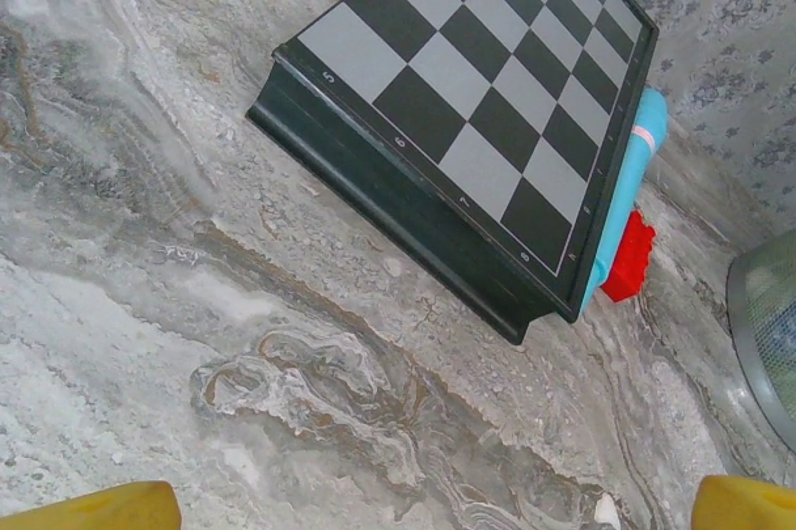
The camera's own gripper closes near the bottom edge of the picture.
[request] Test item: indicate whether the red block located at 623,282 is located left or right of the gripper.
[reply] right
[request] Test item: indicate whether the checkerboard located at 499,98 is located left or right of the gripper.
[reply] right
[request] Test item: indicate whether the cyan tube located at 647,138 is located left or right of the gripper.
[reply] right
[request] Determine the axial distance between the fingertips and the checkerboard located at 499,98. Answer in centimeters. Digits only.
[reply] 23.5
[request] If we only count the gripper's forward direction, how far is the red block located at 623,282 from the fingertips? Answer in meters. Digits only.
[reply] 0.243
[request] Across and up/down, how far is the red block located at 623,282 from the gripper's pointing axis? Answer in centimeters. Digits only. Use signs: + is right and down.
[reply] 12.5, 5.3
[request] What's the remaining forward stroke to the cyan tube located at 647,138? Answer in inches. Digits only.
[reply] 12.8
